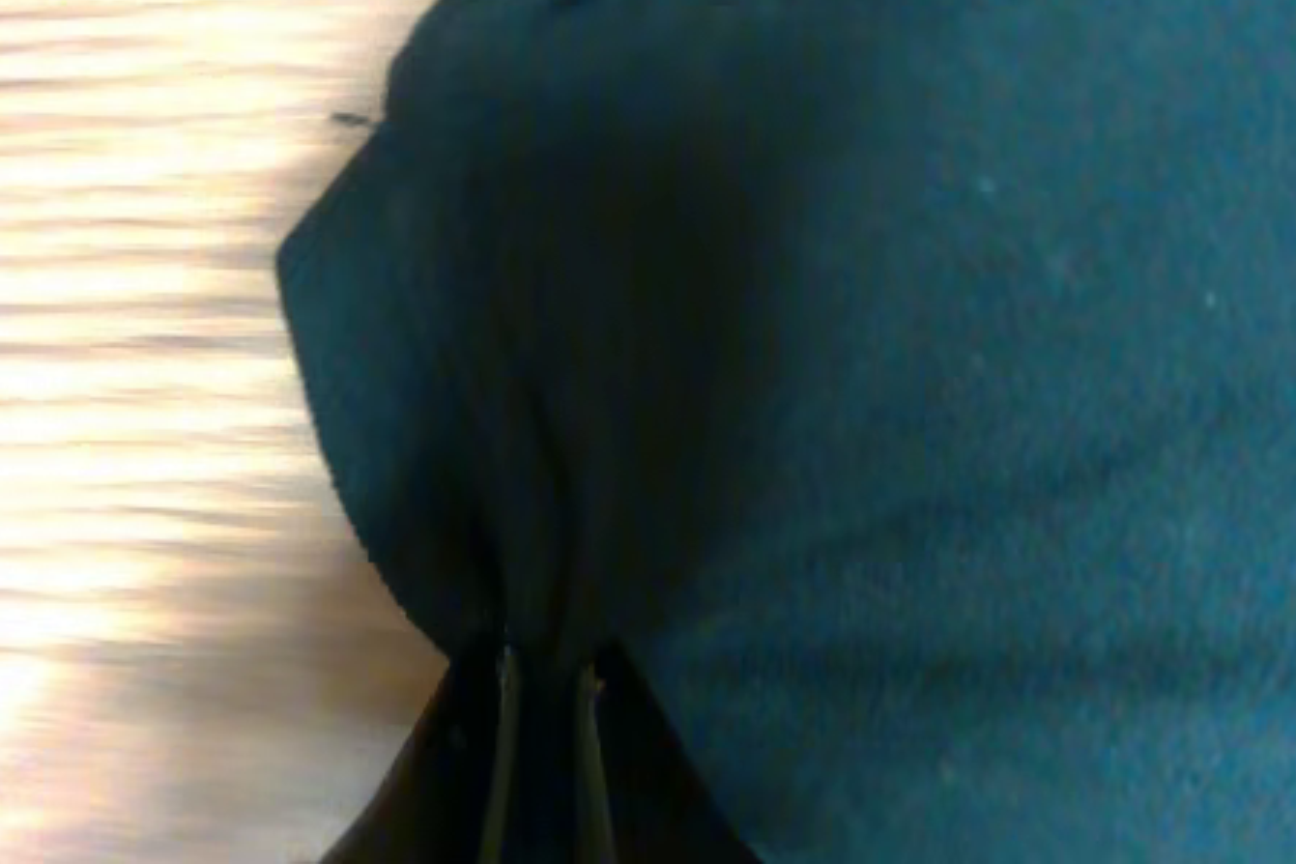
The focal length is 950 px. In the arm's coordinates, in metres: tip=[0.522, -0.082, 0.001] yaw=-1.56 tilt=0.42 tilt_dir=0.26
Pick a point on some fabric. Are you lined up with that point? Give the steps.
Fabric: pixel (879, 268)
Spot straight below the gripper: (553, 658)
Error right in the picture ≈ 0.032 m
Error up in the picture ≈ 0.042 m
Picture right, in the arm's axes = (cos(yaw), sin(yaw)) = (cos(-1.56), sin(-1.56)) = (0.011, -1.000)
Picture up, in the arm's axes = (-sin(yaw), cos(yaw)) = (1.000, 0.011)
Move = error right * picture right + error up * picture up = 0.032 * (0.011, -1.000) + 0.042 * (1.000, 0.011) = (0.042, -0.032) m
Goal = tip + move = (0.522, -0.082) + (0.042, -0.032) = (0.564, -0.114) m
Distance to move = sqrt(0.042^2 + (-0.032)^2) = 0.053 m
Lined up (within 0.02 m)? 0.053 >= 0.02, so no
